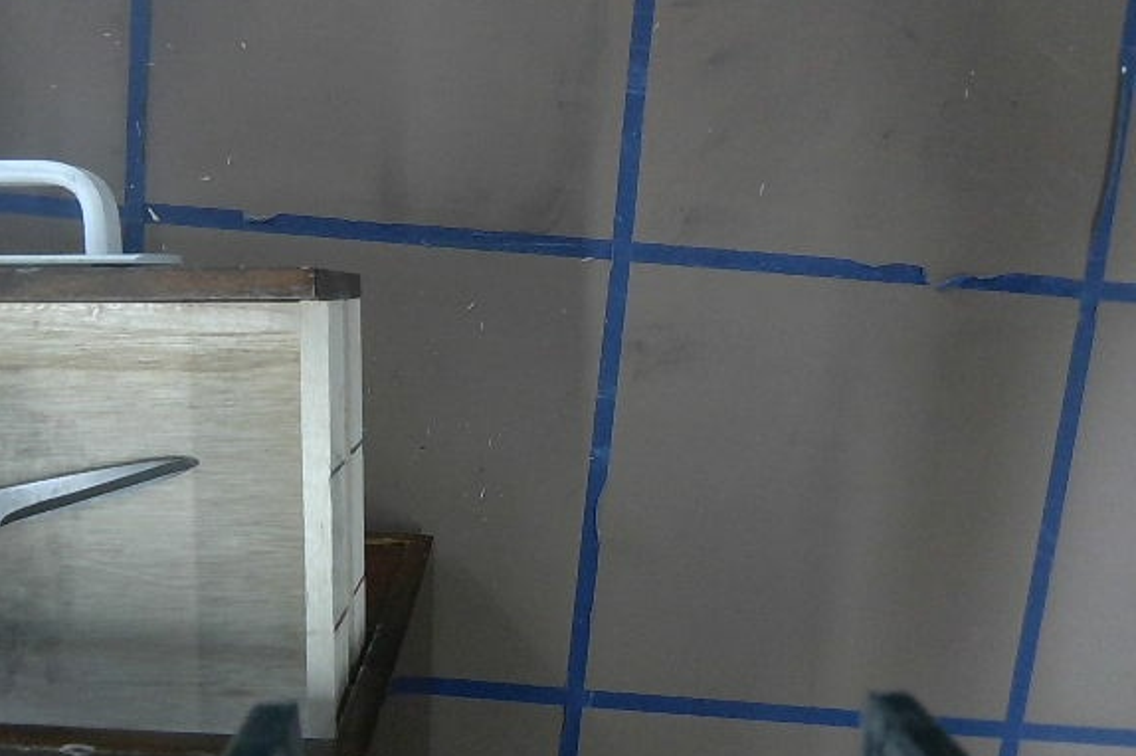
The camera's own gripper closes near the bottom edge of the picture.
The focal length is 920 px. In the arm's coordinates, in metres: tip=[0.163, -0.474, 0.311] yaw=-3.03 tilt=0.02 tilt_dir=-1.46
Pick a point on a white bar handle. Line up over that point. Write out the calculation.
White bar handle: pixel (92, 196)
Where the gripper would land: (535, 451)
Error right in the picture ≈ -0.214 m
Error up in the picture ≈ 0.134 m
Picture right, in the arm's axes = (cos(yaw), sin(yaw)) = (cos(-3.03), sin(-3.03)) = (-0.994, -0.111)
Picture up, in the arm's axes = (-sin(yaw), cos(yaw)) = (0.111, -0.994)
Move = error right × picture right + error up × picture up = -0.214 × (-0.994, -0.111) + 0.134 × (0.111, -0.994) = (0.228, -0.109) m
Goal = tip + move = (0.163, -0.474) + (0.228, -0.109) = (0.391, -0.583) m
Length of the move = √(0.228² + (-0.109)²) = 0.253 m
Lined up before moving (within 0.02 m)? 0.253 ≥ 0.02, so no
